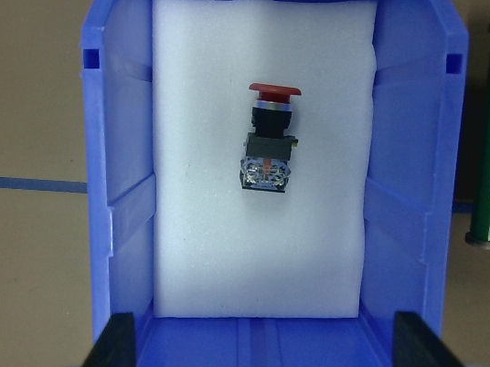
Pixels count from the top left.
Query: What translation of the gripper, in its own frame, lands the fingertips on the blue bin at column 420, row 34? In cm, please. Leave out the unit. Use signs: + is left and up and forward.
Result: (-9.6, +12.6, +10.4)
